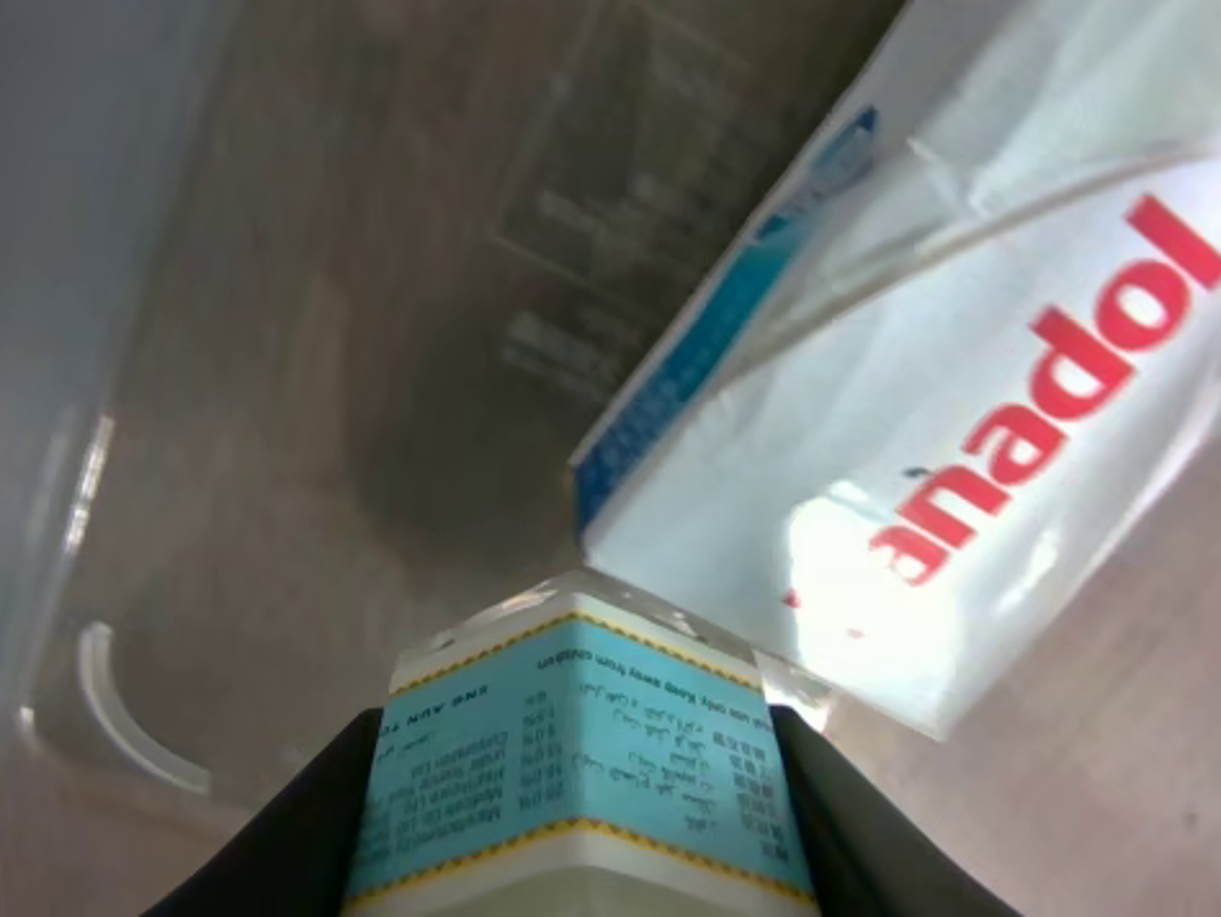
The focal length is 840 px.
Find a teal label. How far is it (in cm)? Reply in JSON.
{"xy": [575, 735], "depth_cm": 6.9}
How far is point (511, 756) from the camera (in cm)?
7.0
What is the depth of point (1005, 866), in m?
0.148
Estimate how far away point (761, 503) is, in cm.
7.3
